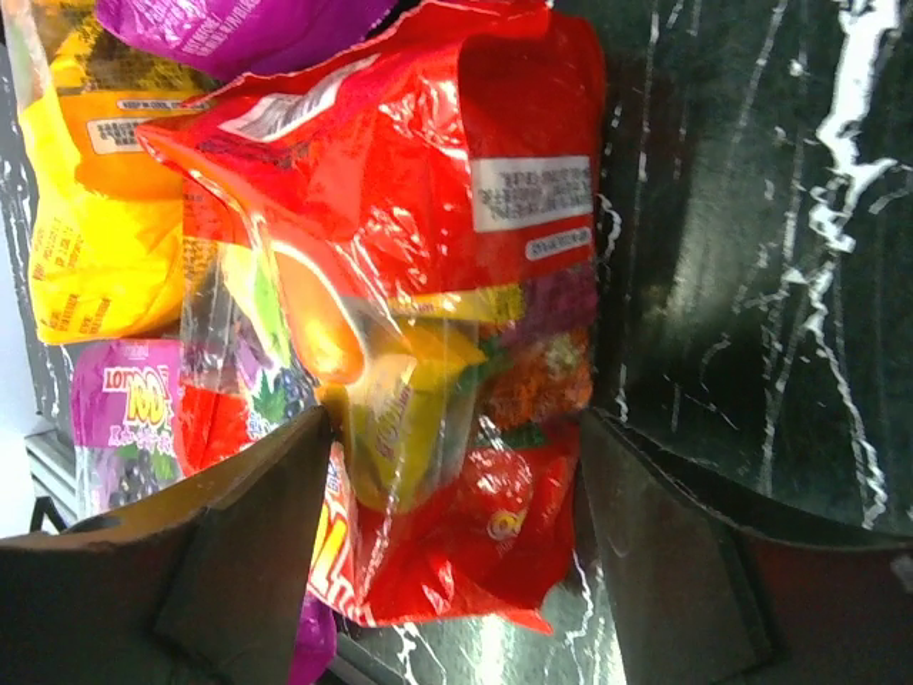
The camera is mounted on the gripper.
Would the horizontal pixel coordinate of the centre be larger than that of the orange-yellow bag at pixel (x=106, y=270)?
1: yes
2: no
Answer: 1
After turning this image 90 degrees to the right, is the purple bag at pixel (x=226, y=39) in the bottom or top half?
1: bottom
2: top
Answer: 2
Left or right: which direction should I push the purple bag at pixel (x=226, y=39) to close its gap with the photo's centre line?
1: left
2: right
Answer: 2
